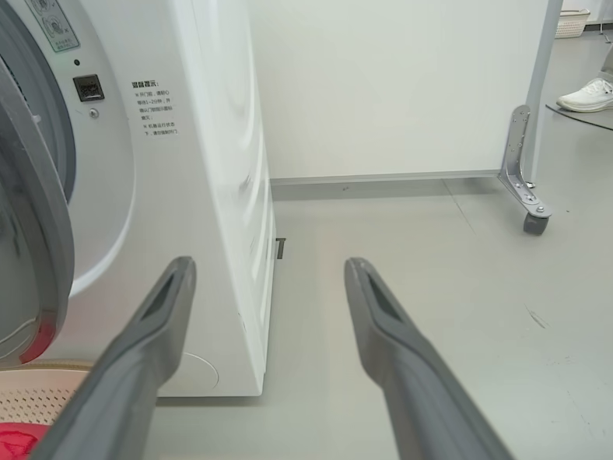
[request] So how far away from us is the spot at pixel [448, 75] in this picture? [centimetres] Roughly is fine.
[reply] 84 centimeters
[request] Relative to the camera, is the spot at pixel [53, 297] nearer than the spot at pixel [411, 347]?
[reply] nope
[request] What's the length of the vector from the spot at pixel [101, 199] to the spot at pixel [131, 150]? [centimetres] Roughly is fine.
[reply] 8 centimeters
[request] Looking at this photo, would you say the spot at pixel [101, 199] is nearer to the camera than the spot at pixel [573, 167]?
[reply] yep
[request] Where along the depth axis is the spot at pixel [131, 150], counting from the camera? [centimetres] Roughly is fine.
[reply] 31 centimeters
[request] Range to the spot at pixel [131, 41]? [centimetres] Roughly is fine.
[reply] 27 centimeters
